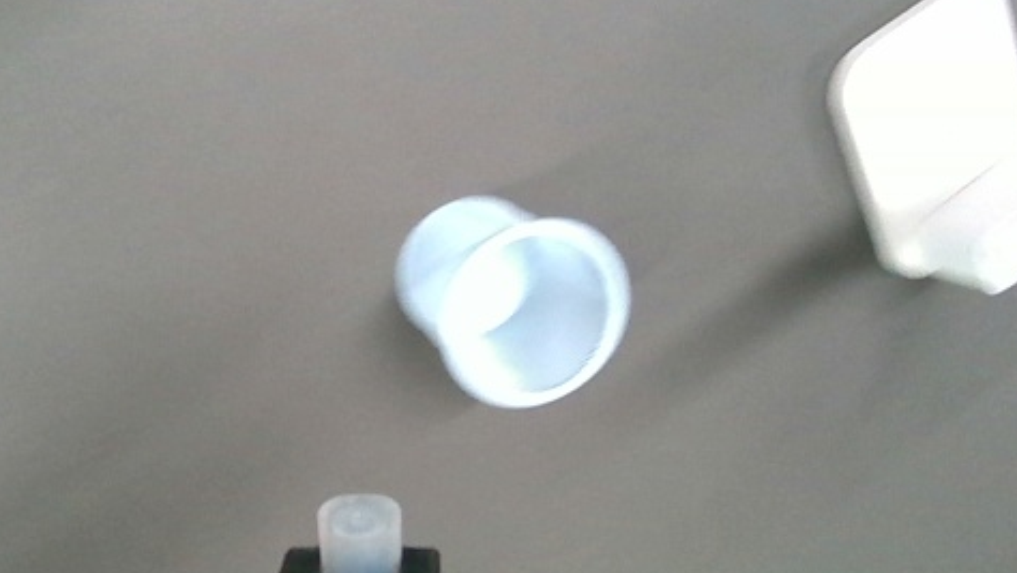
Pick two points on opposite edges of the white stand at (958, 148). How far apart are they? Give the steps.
Actual size ≈ 18.1 cm
Edge pixels: (908, 11), (1009, 287)
Apparent size = √((1009 - 908)² + (287 - 11)²) = 294 px
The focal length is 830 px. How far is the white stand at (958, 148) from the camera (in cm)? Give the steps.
Depth = focal length · actual size / apparent size = 830 · 18.1 / 294 = 51.1 cm
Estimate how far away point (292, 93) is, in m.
0.42
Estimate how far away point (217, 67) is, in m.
0.41
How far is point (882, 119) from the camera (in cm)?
51.6
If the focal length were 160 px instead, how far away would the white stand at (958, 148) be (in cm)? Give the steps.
Depth = focal length · actual size / apparent size = 160 · 18.1 / 294 = 9.9 cm
